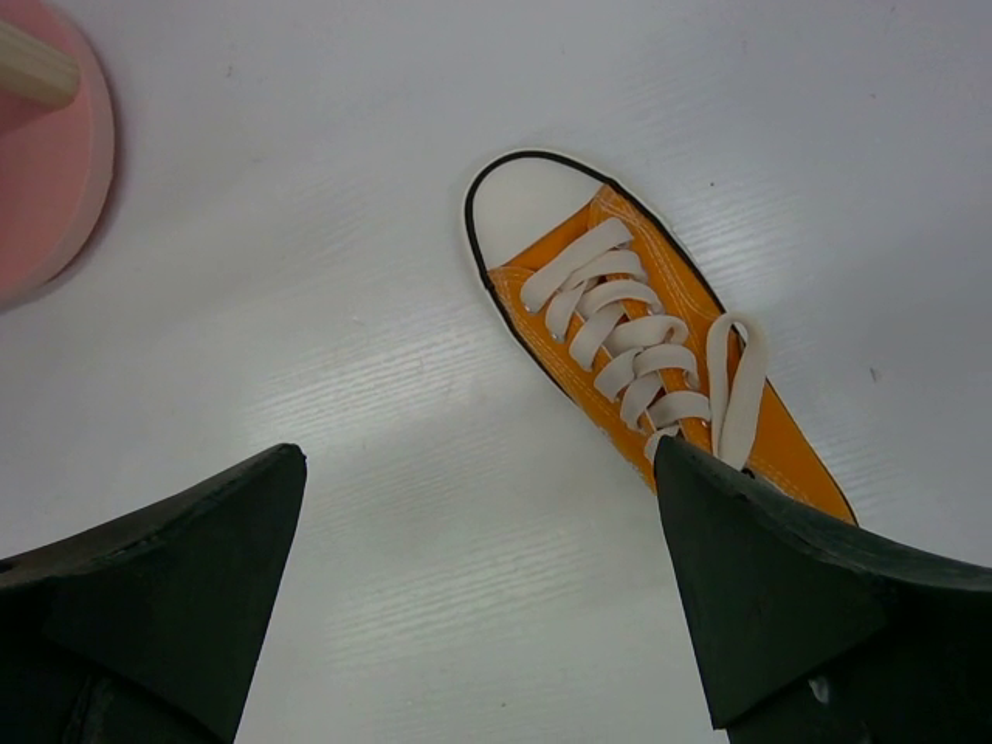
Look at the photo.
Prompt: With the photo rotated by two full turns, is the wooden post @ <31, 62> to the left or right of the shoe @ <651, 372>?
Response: Left.

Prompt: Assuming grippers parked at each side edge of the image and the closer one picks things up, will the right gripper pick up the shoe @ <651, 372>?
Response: Yes.

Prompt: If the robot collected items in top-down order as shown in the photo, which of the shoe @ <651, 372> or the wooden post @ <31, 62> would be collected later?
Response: The shoe.

